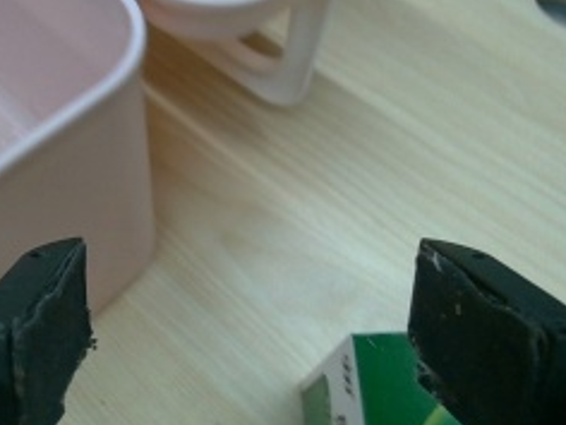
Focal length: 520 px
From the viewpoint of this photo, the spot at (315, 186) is 26.6 cm away.
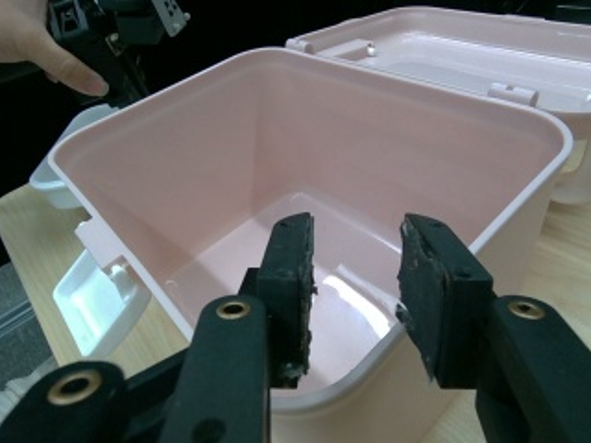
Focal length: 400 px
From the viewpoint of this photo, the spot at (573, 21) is 179.1 cm away.
